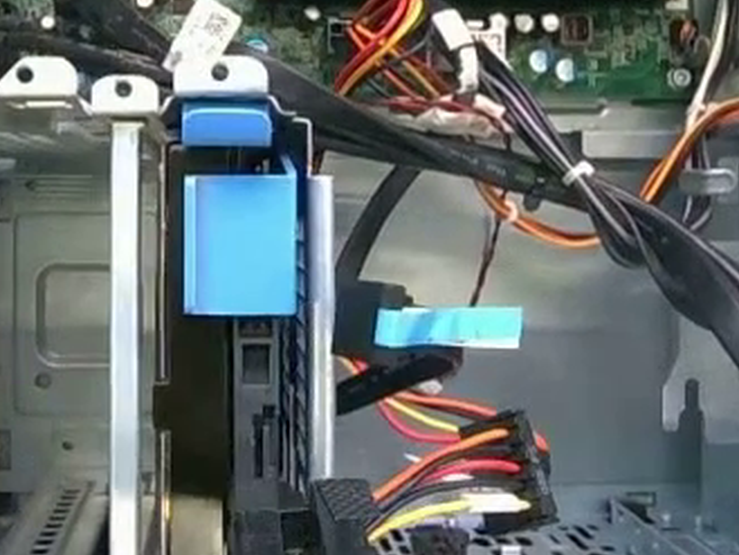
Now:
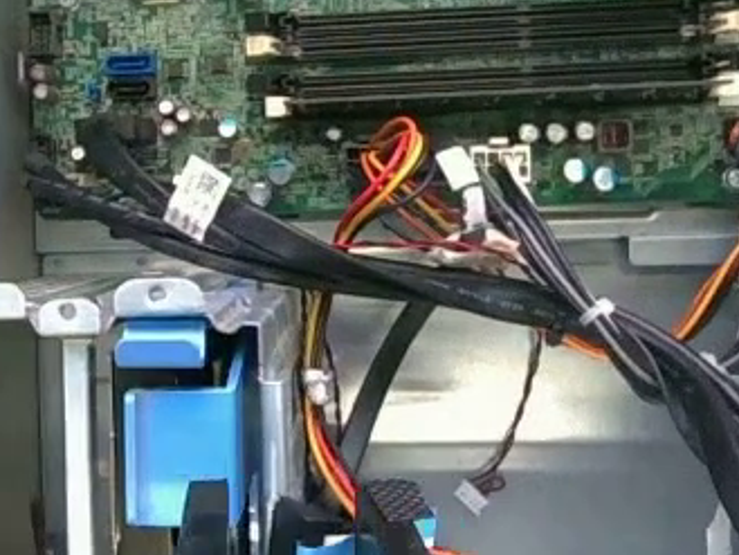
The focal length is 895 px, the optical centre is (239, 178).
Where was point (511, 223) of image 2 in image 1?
[496, 91]
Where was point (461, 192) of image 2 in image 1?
[458, 51]
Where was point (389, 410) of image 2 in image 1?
hidden
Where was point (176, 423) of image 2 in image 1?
[236, 210]
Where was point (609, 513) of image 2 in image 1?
[553, 397]
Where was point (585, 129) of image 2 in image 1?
[550, 21]
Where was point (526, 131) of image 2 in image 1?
[497, 20]
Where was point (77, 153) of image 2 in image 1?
[47, 22]
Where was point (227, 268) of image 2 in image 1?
hidden
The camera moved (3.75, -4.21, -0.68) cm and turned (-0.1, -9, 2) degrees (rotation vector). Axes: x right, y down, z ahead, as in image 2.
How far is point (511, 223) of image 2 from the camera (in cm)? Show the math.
Match in image 1: (496, 91)
Lens distortion: small
Without the rotation = (496, 91) rotated by (0.1, 9, -2) degrees = (653, 72)
Parallax in y = 72 - 223 = -151 px
Pixels from centre = 72 - 178 = -106 px
Depth = (focal length * move down - pixels from centre * move ahead) / parallax = (895 * (-4.21) - (-106) * (-0.68)) / (-151) = (-3767.95 - 72.08) / (-151) = -3840.03 / (-151) = 25.4 cm
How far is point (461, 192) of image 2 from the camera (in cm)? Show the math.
Match in image 1: (458, 51)
Lens distortion: small
Without the rotation = (458, 51) rotated by (0.1, 9, -2) degrees = (609, 32)
Parallax in y = 32 - 192 = -160 px
Pixels from centre = 32 - 178 = -146 px
Depth = (focal length * move down - pixels from centre * move ahead) / parallax = (895 * (-4.21) - (-146) * (-0.68)) / (-160) = (-3767.95 - 99.28) / (-160) = -3867.23 / (-160) = 24.2 cm
